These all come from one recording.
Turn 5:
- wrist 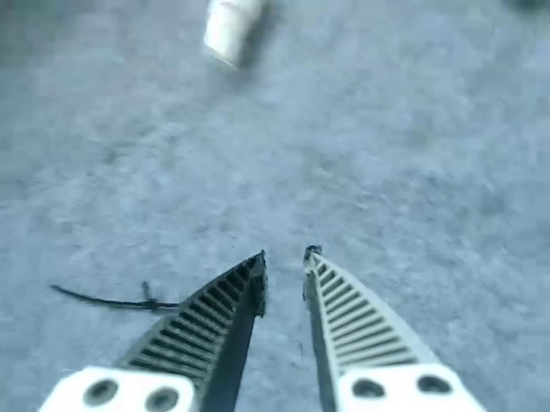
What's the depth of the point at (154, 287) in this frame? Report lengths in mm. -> Roughly 200 mm from the viewpoint.
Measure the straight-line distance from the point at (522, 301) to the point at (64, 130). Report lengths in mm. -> The distance is about 263 mm.
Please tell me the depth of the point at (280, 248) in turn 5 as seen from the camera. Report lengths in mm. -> Estimated at 173 mm.
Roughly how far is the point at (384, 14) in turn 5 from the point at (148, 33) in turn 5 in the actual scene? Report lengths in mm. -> I'd say 139 mm.
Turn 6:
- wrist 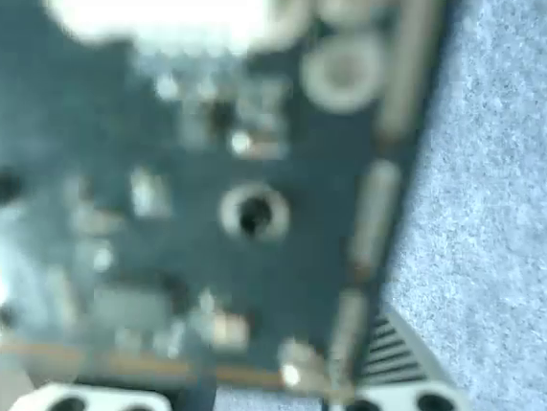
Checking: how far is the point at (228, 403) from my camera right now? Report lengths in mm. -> Estimated at 347 mm.
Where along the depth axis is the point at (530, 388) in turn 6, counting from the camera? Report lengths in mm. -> Roughly 236 mm.
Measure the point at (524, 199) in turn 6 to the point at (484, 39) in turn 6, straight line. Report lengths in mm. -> Close to 75 mm.
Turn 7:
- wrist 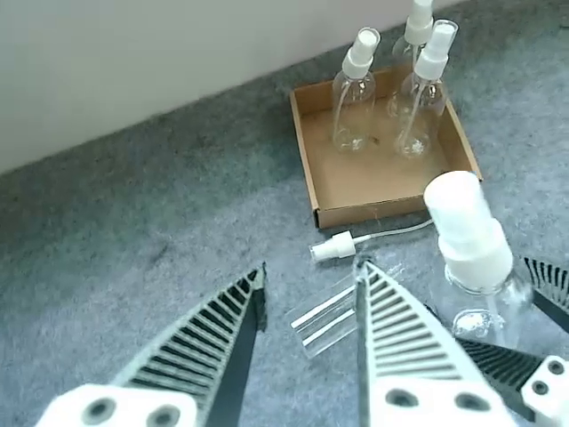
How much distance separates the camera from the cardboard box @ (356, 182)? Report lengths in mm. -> About 409 mm.
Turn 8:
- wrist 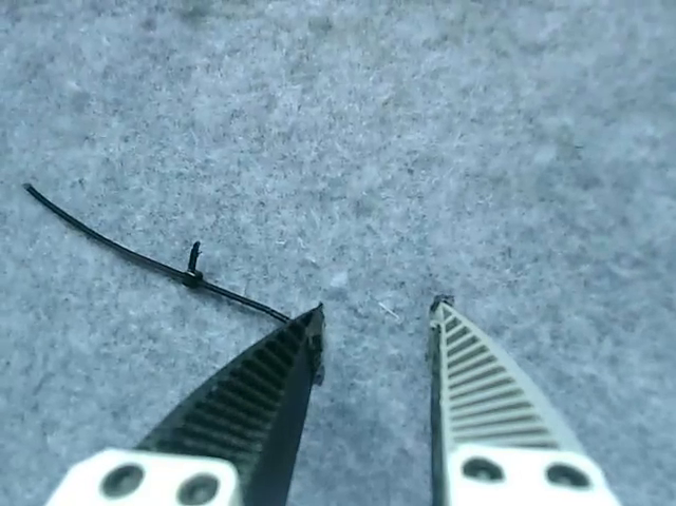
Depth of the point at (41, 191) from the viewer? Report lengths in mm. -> Roughly 167 mm.
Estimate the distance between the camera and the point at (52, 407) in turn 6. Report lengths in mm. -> Approximately 73 mm.
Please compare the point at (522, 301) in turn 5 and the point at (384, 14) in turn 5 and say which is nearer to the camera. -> The closer one is the point at (522, 301) in turn 5.
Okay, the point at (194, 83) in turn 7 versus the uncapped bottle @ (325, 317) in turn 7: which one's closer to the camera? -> The uncapped bottle @ (325, 317) in turn 7 is in front.
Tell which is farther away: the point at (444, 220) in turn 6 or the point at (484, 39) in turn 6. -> I'd go with the point at (444, 220) in turn 6.
